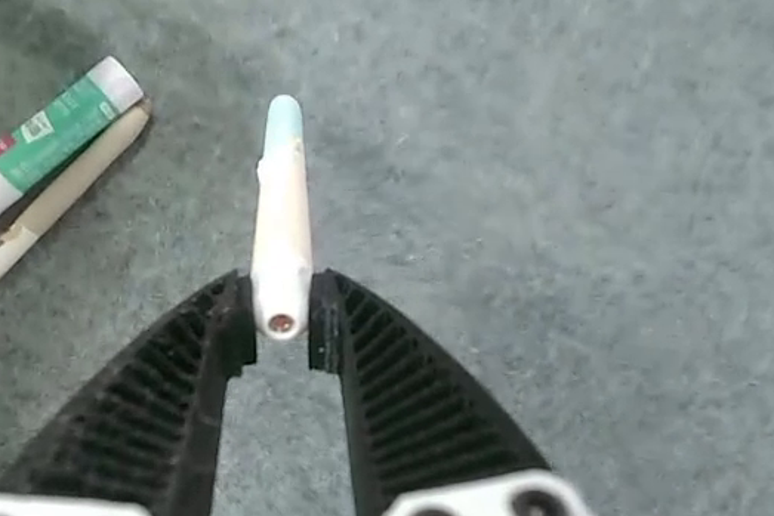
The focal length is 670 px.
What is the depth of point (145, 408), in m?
0.10
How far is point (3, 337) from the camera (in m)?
0.25
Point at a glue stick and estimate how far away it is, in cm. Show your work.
Location: (24, 154)
Opposite edges: (24, 124), (58, 165)
Size in pixels = sqrt((58 - 24)^2 + (165 - 124)^2) = 53 px
Real size ≈ 1.8 cm
Depth = focal length * real size / size in pixels = 670 * 1.8 / 53 = 22.8 cm
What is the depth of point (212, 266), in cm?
26.9
